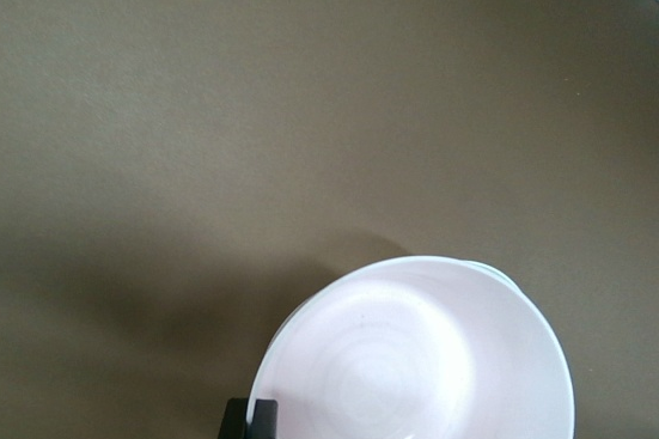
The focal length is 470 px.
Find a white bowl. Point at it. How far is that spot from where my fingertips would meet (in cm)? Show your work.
Where the fingertips would meet: at (250, 426), depth ~ 16.4 cm
White bowl: at (421, 371), depth ~ 20.7 cm
Forward = object depth - fingertip depth = 20.7 - 16.4 = 4.3 cm
Right of the fingertips ~ 7.4 cm
Down from the fingertips ~ -0.9 cm
Distance = sqrt(forward**2 + right**2 + down**2) = sqrt(4.3**2 + 7.4**2 + (-0.9)**2) = 8.6 cm
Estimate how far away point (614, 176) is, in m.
0.322
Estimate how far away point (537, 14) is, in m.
0.290
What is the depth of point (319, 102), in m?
0.262
